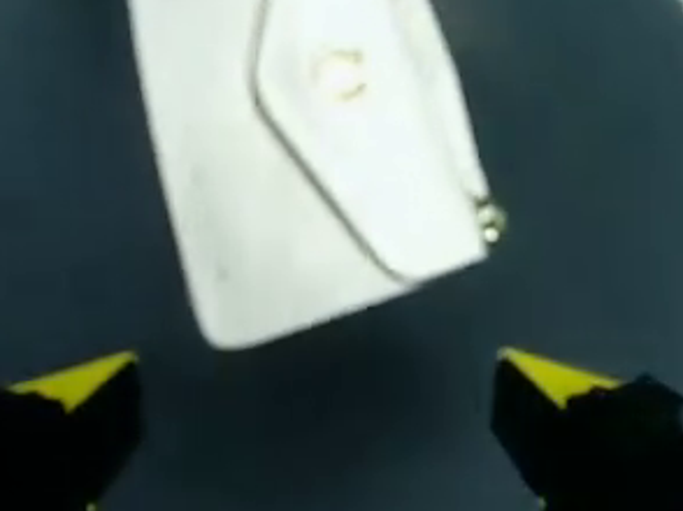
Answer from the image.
Q1. What's the camera depth reading for the spot at (577, 296)?
A. 184 mm
B. 424 mm
C. 279 mm
D. 643 mm
A1. C

Q2. What's the camera depth reading for the spot at (621, 300)?
A. 417 mm
B. 283 mm
C. 192 mm
A2. B

Q3. What's the camera depth reading for the spot at (663, 177)?
A. 144 mm
B. 296 mm
C. 70 mm
D. 34 mm
A3. B

